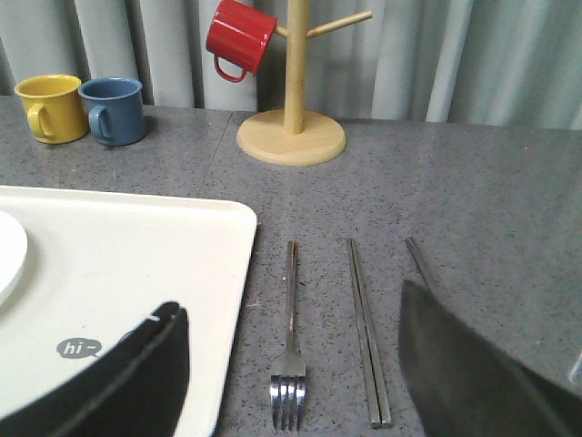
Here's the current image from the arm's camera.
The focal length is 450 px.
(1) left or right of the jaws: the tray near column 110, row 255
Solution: Left.
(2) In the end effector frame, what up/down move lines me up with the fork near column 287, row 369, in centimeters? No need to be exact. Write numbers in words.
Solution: Down: fifteen centimetres.
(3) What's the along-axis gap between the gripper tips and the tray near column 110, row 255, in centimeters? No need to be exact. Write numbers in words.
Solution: Twenty-seven centimetres.
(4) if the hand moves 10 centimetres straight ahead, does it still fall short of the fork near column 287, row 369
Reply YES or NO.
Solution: YES.
